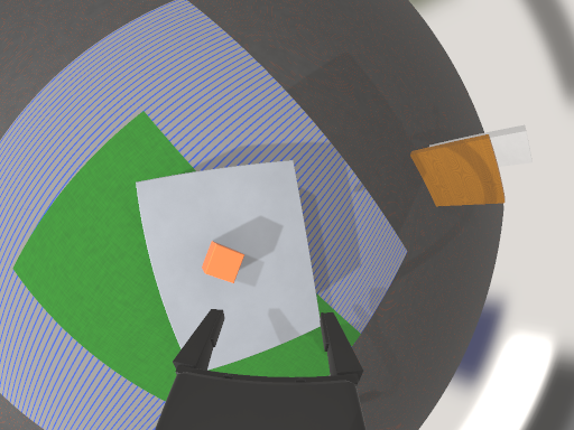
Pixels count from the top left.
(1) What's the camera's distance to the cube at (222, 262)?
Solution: It's about 187 mm away.
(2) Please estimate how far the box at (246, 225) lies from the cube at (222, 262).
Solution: Looks like 51 mm.
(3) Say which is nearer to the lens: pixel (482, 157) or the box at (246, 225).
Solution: The box at (246, 225) is closer.
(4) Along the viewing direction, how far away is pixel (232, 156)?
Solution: Pixel (232, 156) sits about 292 mm away.
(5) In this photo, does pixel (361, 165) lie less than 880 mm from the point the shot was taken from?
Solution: No.
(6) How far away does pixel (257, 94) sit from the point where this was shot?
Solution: Depth: 308 mm.
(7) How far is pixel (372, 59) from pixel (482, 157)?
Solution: Best guess: 1114 mm.
